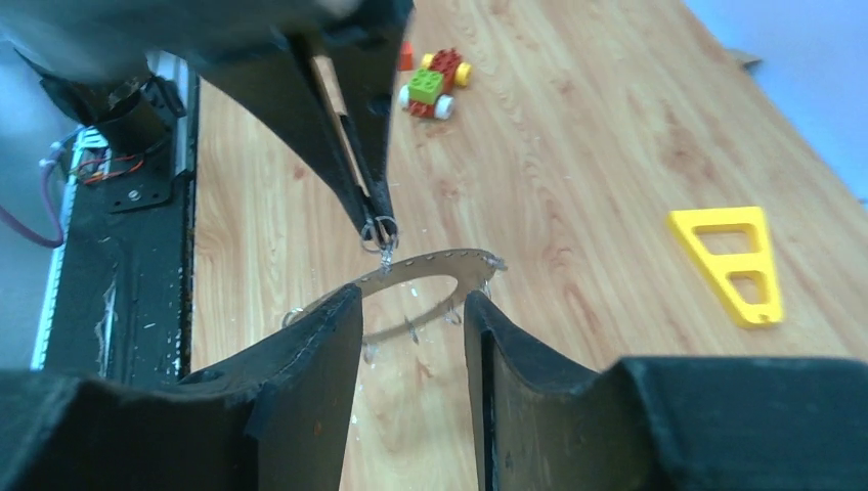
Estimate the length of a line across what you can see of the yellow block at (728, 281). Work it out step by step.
True size ≈ 11.9 cm
Endpoints: (715, 209), (737, 324)
Size in pixels = √((737 − 715)² + (324 − 209)²) = 117 px
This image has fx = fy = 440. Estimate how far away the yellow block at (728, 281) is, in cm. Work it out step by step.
Depth = focal length × true size ÷ size in pixels = 440 × 11.9 ÷ 117 = 44.8 cm
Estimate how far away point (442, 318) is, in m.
0.414
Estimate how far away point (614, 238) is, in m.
0.454
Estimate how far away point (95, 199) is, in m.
0.481
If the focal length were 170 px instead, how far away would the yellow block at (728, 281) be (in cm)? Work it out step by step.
Depth = focal length × true size ÷ size in pixels = 170 × 11.9 ÷ 117 = 17.3 cm
